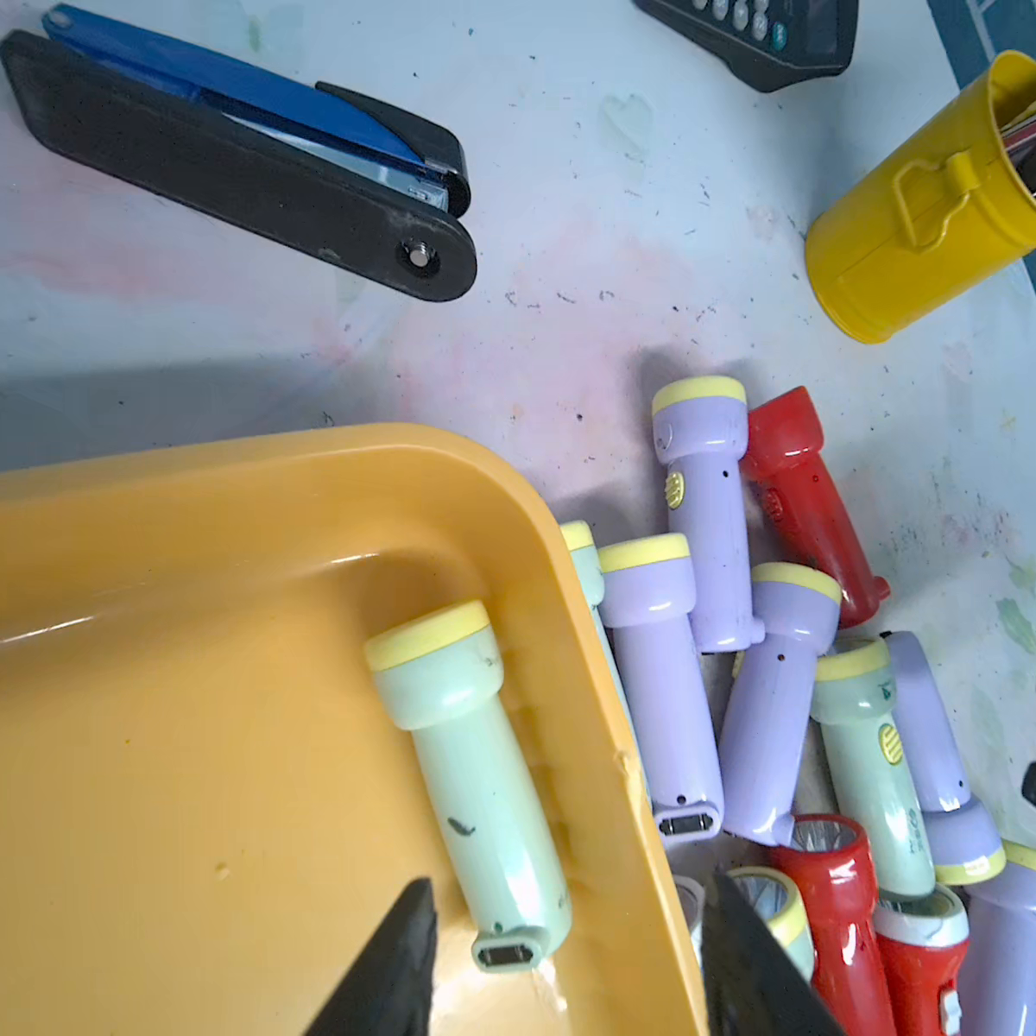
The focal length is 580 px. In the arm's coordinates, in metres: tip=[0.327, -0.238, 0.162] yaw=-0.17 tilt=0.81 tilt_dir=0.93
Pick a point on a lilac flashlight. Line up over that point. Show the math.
Lilac flashlight: pixel (797, 595)
Where the gripper would land: (406, 778)
Gap right in the image ≈ 0.172 m
Gap up in the image ≈ 0.073 m
Image right, in the arm's axes = (cos(yaw), sin(yaw)) = (cos(-0.17), sin(-0.17)) = (0.986, -0.169)
Image up, in the arm's axes = (-sin(yaw), cos(yaw)) = (0.169, 0.986)
Move = gap right × image right + gap up × image up = 0.172 × (0.986, -0.169) + 0.073 × (0.169, 0.986) = (0.182, 0.043) m
Target = tip + move = (0.327, -0.238) + (0.182, 0.043) = (0.509, -0.195) m
Length of the move = √(0.182² + 0.043²) = 0.187 m
Lined up already (within 0.02 m)? 0.187 ≥ 0.02, so no
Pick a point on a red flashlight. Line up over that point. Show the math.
Red flashlight: pixel (786, 465)
Where the gripper would land: (406, 778)
Gap right in the image ≈ 0.177 m
Gap up in the image ≈ 0.137 m
Image right, in the arm's axes = (cos(yaw), sin(yaw)) = (cos(-0.17), sin(-0.17)) = (0.986, -0.169)
Image up, in the arm's axes = (-sin(yaw), cos(yaw)) = (0.169, 0.986)
Move = gap right × image right + gap up × image up = 0.177 × (0.986, -0.169) + 0.137 × (0.169, 0.986) = (0.198, 0.105) m
Target = tip + move = (0.327, -0.238) + (0.198, 0.105) = (0.525, -0.133) m
Length of the move = √(0.198² + 0.105²) = 0.224 m
Lined up already (within 0.02 m)? 0.224 ≥ 0.02, so no
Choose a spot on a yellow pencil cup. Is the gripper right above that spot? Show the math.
Yellow pencil cup: pixel (941, 217)
Where the gripper would land: (406, 778)
Gap right in the image ≈ 0.246 m
Gap up in the image ≈ 0.260 m
Image right, in the arm's axes = (cos(yaw), sin(yaw)) = (cos(-0.17), sin(-0.17)) = (0.986, -0.169)
Image up, in the arm's axes = (-sin(yaw), cos(yaw)) = (0.169, 0.986)
Move = gap right × image right + gap up × image up = 0.246 × (0.986, -0.169) + 0.260 × (0.169, 0.986) = (0.286, 0.215) m
Target = tip + move = (0.327, -0.238) + (0.286, 0.215) = (0.613, -0.023) m
Length of the move = √(0.286² + 0.215²) = 0.358 m
Lined up (within 0.02 m)? 0.358 ≥ 0.02, so no
